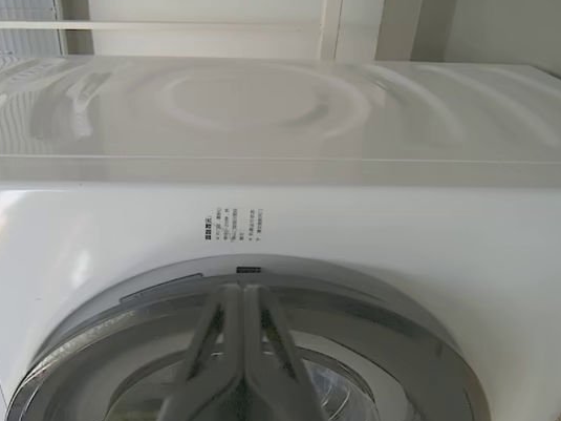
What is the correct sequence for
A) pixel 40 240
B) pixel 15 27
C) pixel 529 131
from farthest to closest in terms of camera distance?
pixel 15 27 → pixel 529 131 → pixel 40 240

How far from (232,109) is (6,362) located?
0.324 metres

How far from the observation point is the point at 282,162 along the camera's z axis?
0.424m

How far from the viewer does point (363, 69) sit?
68.3 cm

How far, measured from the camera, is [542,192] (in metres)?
0.423

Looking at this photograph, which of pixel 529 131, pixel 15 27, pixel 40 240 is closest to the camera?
pixel 40 240

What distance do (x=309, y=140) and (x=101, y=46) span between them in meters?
0.810

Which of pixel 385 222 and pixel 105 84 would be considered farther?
pixel 105 84

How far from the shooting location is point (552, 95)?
63.3 cm

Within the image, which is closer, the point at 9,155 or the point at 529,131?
the point at 9,155

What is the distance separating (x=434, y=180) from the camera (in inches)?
16.53

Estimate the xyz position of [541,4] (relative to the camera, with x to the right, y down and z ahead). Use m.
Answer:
(0.365, -0.289, 0.756)

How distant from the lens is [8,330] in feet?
1.391

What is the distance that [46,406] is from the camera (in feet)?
1.378

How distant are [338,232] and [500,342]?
20.2 cm

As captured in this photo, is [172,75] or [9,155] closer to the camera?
[9,155]

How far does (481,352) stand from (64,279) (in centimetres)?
38.1

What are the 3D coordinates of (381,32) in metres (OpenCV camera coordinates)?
(0.212, -0.381, 1.124)

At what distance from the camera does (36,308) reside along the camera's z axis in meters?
0.416

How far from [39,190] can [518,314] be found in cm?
41.9

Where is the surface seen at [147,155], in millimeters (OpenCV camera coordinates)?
(-111, -45, 419)

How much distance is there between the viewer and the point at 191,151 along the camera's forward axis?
0.431m

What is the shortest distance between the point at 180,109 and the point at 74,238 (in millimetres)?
186
